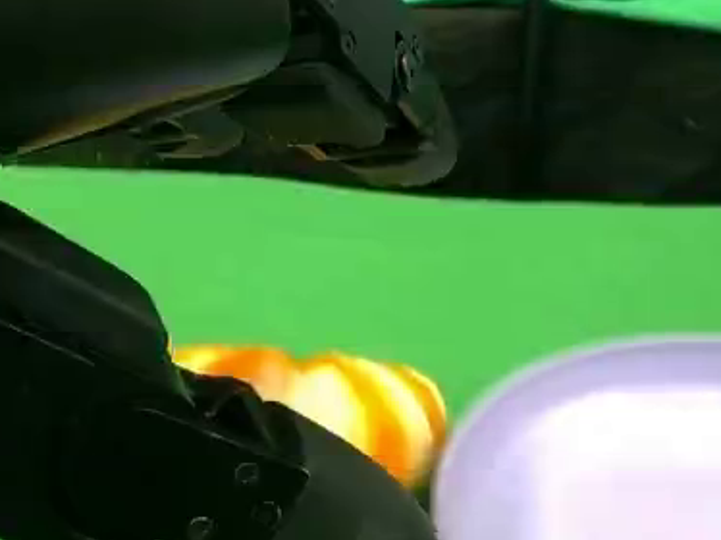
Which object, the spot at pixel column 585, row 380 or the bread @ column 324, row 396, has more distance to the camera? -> The spot at pixel column 585, row 380.
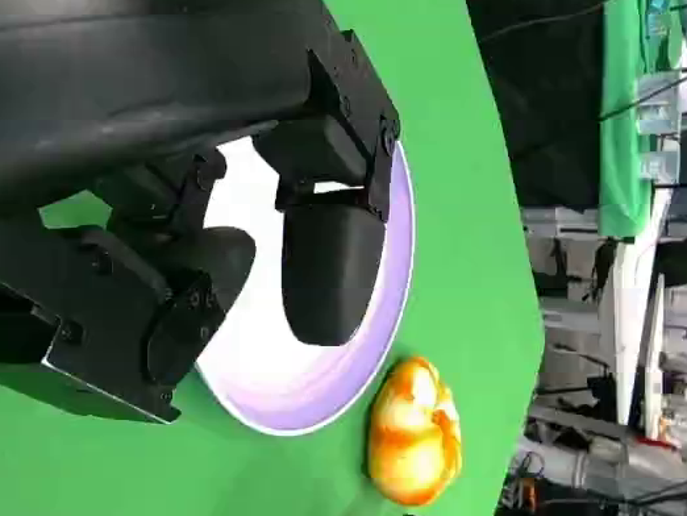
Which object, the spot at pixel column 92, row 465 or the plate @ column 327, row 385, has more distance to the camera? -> The plate @ column 327, row 385.
